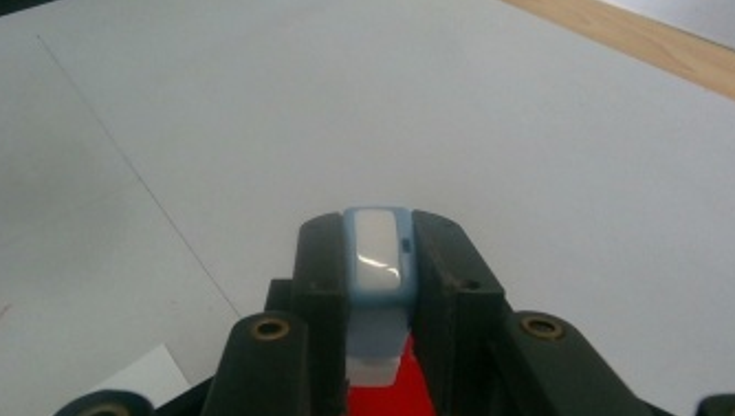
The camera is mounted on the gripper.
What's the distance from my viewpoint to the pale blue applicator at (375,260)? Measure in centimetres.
9.1
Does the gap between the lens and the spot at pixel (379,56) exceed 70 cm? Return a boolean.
False
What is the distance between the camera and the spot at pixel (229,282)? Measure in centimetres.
20.5
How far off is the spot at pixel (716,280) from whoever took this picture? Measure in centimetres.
21.2
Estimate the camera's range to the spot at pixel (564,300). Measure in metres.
0.204
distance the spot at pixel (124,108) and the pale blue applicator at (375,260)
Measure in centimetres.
25.6
